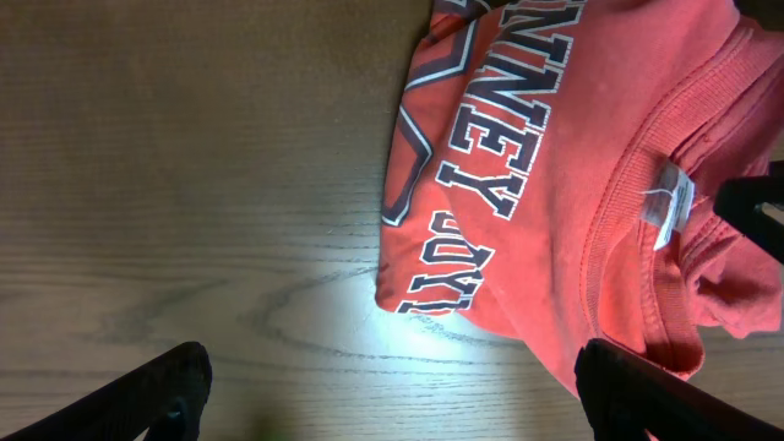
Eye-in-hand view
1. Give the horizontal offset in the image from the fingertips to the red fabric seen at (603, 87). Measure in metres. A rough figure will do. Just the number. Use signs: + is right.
0.09
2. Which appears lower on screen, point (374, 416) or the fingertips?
point (374, 416)
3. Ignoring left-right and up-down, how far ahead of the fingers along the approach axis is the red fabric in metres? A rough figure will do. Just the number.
0.11
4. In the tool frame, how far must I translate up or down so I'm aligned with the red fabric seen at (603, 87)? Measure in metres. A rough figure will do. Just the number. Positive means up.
0.05
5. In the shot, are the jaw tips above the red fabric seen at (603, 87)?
no
